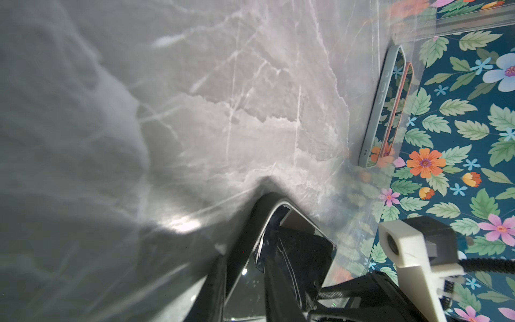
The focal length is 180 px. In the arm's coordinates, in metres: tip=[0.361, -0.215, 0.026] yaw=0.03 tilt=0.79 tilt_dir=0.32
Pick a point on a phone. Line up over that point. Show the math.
Phone: pixel (387, 95)
Where the gripper would land: (244, 265)
Offset right in the image: about 0.252 m
Offset up in the image: about 0.091 m
Image right, in the arm's axes = (cos(yaw), sin(yaw)) = (cos(0.03), sin(0.03)) = (1.000, 0.030)
Image up, in the arm's axes = (-sin(yaw), cos(yaw)) = (-0.030, 1.000)
Move = offset right * image right + offset up * image up = 0.252 * (1.000, 0.030) + 0.091 * (-0.030, 1.000) = (0.249, 0.099) m
Goal = tip + move = (0.361, -0.215) + (0.249, 0.099) = (0.610, -0.116) m
Distance to move = sqrt(0.249^2 + 0.099^2) = 0.268 m
Already lined up (within 0.02 m)? 0.268 >= 0.02, so no
